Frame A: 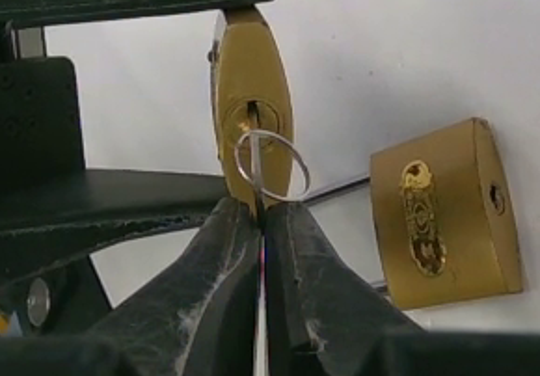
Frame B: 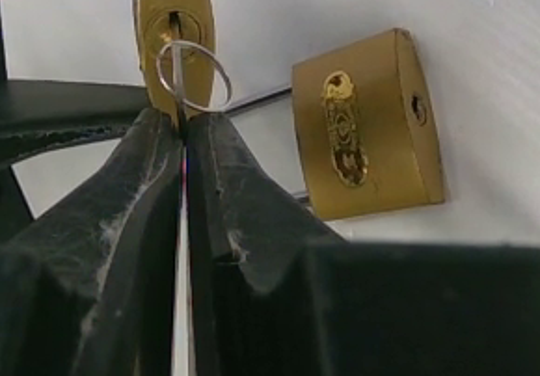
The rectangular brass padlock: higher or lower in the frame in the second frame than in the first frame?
higher

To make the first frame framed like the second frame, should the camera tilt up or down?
down

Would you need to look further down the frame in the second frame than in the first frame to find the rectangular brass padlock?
no

